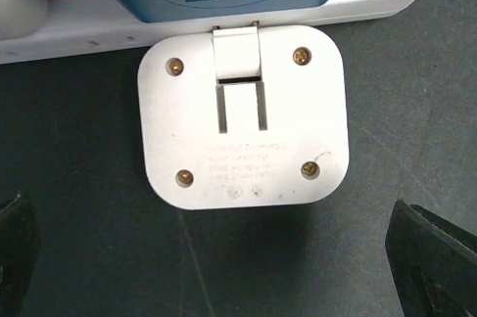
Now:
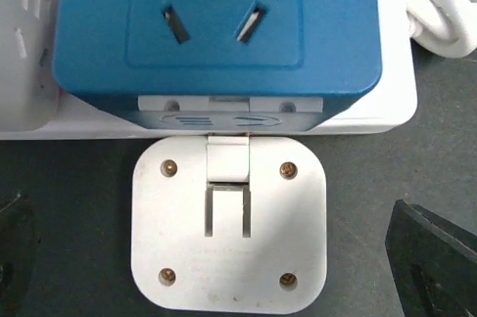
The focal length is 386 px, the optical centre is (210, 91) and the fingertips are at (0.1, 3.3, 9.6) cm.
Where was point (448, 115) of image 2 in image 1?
[468, 5]
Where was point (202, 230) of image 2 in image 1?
[216, 128]
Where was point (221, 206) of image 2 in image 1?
[234, 101]
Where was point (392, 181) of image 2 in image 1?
[410, 78]
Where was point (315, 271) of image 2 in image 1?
[338, 156]
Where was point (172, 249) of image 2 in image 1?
[187, 150]
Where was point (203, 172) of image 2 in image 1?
[212, 69]
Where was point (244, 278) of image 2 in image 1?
[264, 171]
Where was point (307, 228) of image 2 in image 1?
[325, 113]
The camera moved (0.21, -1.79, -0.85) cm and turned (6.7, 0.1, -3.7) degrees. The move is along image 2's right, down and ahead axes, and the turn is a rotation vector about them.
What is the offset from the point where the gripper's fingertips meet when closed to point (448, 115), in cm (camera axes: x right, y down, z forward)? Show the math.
Same point in image 1: (468, 5)
Lens distortion: small
With the camera's turn undone = (468, 5) rotated by (-6.7, -0.1, 3.7) degrees = (466, 68)
Disparity in y = 68 − 115 = -47 px
Pixels from centre = 68 − 91 = -23 px
Depth = (focal length × move down − pixels from centre × move ahead) ÷ disparity = (386 × (-1.79) − (-23) × (-0.85)) ÷ (-47) = (-690.94 − 19.55) ÷ (-47) = -710.49 ÷ (-47) = 15.1 cm
Right of the camera = (x − centre x) × depth ÷ focal length = (448 − 210) × 15.1 ÷ 386 = 9.3 cm
Down from the camera = (y − centre y) × depth ÷ focal length = (115 − 91) × 15.1 ÷ 386 = 0.9 cm
From the fingertips = (right, down, depth) − fingertips = (9.3, 0.9, 15.1) − (0.1, 3.3, 9.6) = (9.2, -2.4, 5.5) cm
Is that point where the fingertips would close? no
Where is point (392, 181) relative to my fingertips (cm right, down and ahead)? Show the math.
Same point in image 1: (410, 78)
Lens distortion: small
With the camera's turn undone = (410, 78) rotated by (-6.7, -0.1, 3.7) degrees = (409, 136)
Disparity in y = 136 − 181 = -45 px
Pixels from centre = 136 − 91 = 45 px
Depth = (focal length × move down − pixels from centre × move ahead) ÷ disparity = (386 × (-1.79) − 45 × (-0.85)) ÷ (-45) = (-690.94 − (-38.25)) ÷ (-45) = -652.69 ÷ (-45) = 14.5 cm
Right of the camera = (x − centre x) × depth ÷ focal length = (392 − 210) × 14.5 ÷ 386 = 6.8 cm
Down from the camera = (y − centre y) × depth ÷ focal length = (181 − 91) × 14.5 ÷ 386 = 3.4 cm
From the fingertips = (right, down, depth) − fingertips = (6.8, 3.4, 14.5) − (0.1, 3.3, 9.6) = (6.7, 0.1, 4.9) cm
Is that point where the fingertips would close? no
